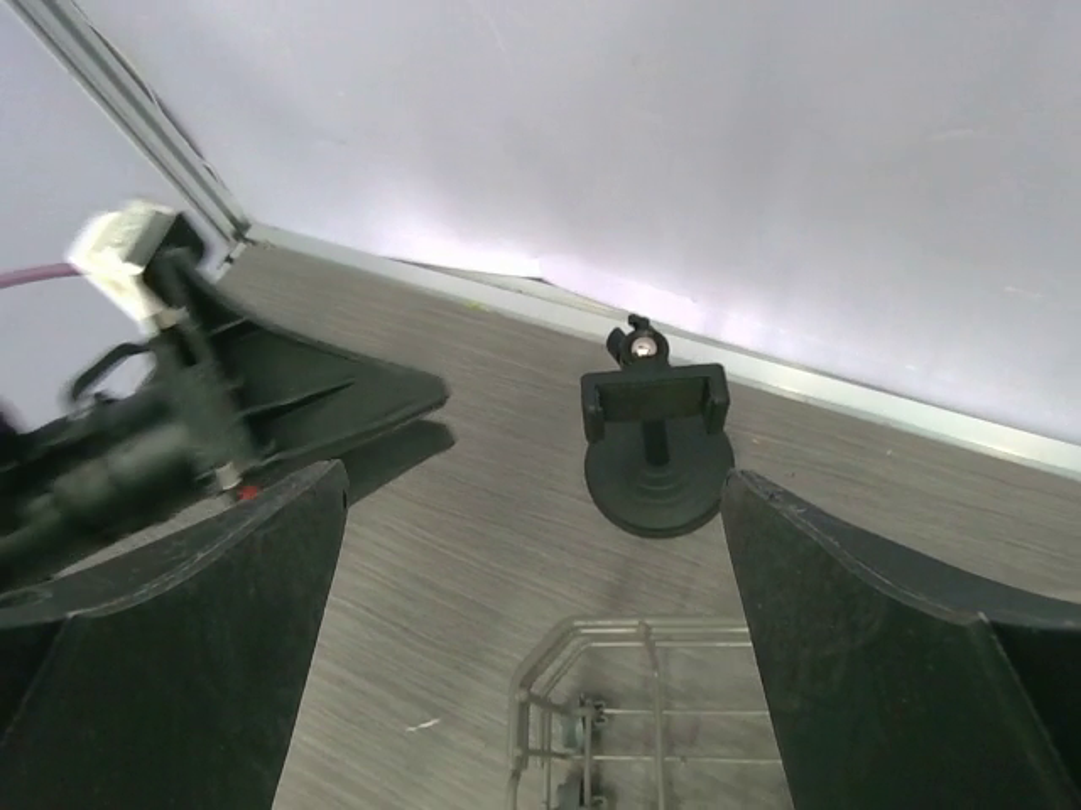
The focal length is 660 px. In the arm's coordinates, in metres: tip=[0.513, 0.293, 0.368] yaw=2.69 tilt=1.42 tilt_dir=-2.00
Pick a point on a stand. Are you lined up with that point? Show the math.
Stand: at (659, 488)
Going straight down, the gripper lands at: (635, 693)
Offset right in the image ≈ 0.028 m
Offset up in the image ≈ 0.134 m
Image right, in the arm's axes = (cos(yaw), sin(yaw)) = (cos(2.69), sin(2.69)) = (-0.900, 0.436)
Image up, in the arm's axes = (-sin(yaw), cos(yaw)) = (-0.436, -0.900)
Move = offset right · image right + offset up · image up = 0.028 · (-0.900, 0.436) + 0.134 · (-0.436, -0.900) = (-0.084, -0.108) m
Goal = tip + move = (0.513, 0.293) + (-0.084, -0.108) = (0.429, 0.185) m
Distance to move = √((-0.084)² + (-0.108)²) = 0.137 m
Lined up (within 0.02 m)? 0.137 ≥ 0.02, so no
